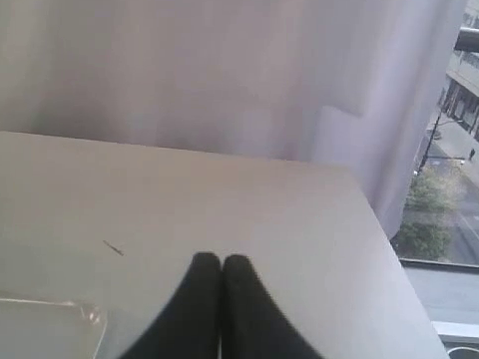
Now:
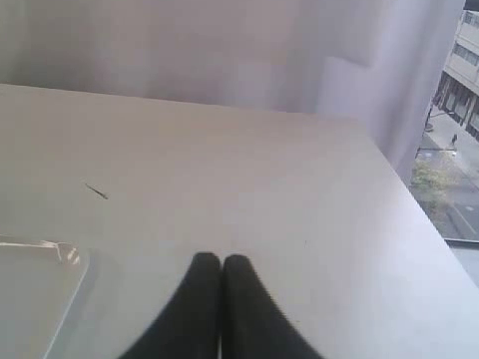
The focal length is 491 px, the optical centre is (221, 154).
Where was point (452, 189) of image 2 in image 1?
[460, 199]
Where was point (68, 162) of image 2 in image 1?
[87, 217]
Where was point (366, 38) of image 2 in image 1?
[359, 87]
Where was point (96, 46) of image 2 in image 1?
[111, 97]
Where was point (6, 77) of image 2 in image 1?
[31, 125]
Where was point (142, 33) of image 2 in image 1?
[152, 85]
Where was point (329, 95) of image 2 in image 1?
[326, 137]
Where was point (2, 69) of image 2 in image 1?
[27, 118]
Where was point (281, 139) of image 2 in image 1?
[279, 186]
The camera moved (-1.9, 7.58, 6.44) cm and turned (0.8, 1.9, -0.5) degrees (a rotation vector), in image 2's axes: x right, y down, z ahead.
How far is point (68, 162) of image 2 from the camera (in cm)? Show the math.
Same point in image 1: (87, 217)
Lens distortion: small
Without the rotation = (87, 217) rotated by (-0.8, -1.9, 0.5) degrees = (68, 223)
Disparity in y = 223 − 162 = 61 px
Pixels from centre = 223 − 154 = 69 px
Depth = (focal length × move down − pixels from centre × move ahead) ÷ disparity = (491 × 7.58 − 69 × 6.44) ÷ 61 = (3721.78 − 444.36) ÷ 61 = 3277.42 ÷ 61 = 53.7 cm
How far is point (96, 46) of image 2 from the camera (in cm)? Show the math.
Same point in image 1: (111, 97)
Lens distortion: small
Without the rotation = (111, 97) rotated by (-0.8, -1.9, 0.5) degrees = (94, 102)
Disparity in y = 102 − 46 = 56 px
Pixels from centre = 102 − 154 = -52 px
Depth = (focal length × move down − pixels from centre × move ahead) ÷ disparity = (491 × 7.58 − (-52) × 6.44) ÷ 56 = (3721.78 − (-334.88)) ÷ 56 = 4056.66 ÷ 56 = 72.4 cm
